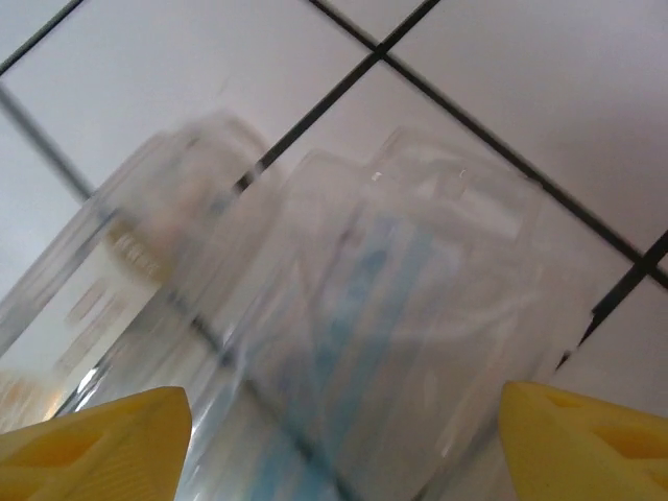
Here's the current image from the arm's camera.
Where in the image do you see a blurred packet, and how far from the camera (in cm)? (365, 335), 11.6 centimetres
How far away does the point at (509, 34) sit from the point where this was shot? 12.9 centimetres, roughly.
How much distance separates the camera from the point at (204, 365)? Maybe 12.0 centimetres.
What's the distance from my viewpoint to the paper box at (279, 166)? This photo doesn't show any paper box.
